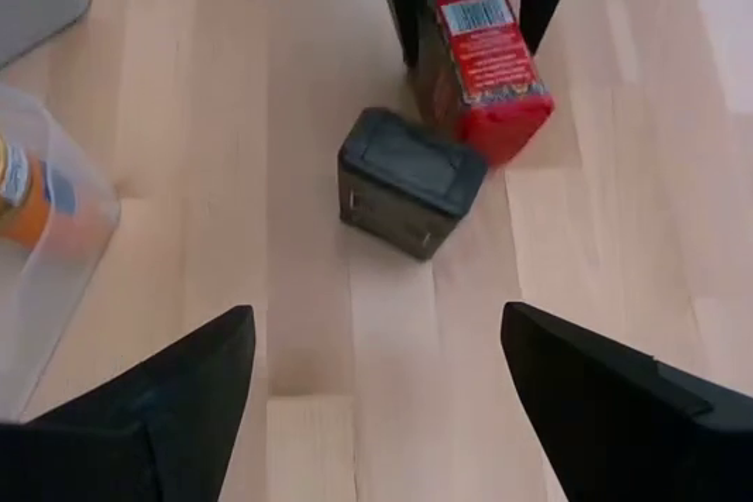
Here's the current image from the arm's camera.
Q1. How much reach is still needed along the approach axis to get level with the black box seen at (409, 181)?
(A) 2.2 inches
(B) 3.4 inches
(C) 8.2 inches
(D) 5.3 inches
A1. (B) 3.4 inches

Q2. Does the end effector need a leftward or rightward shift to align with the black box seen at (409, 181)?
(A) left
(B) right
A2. (B) right

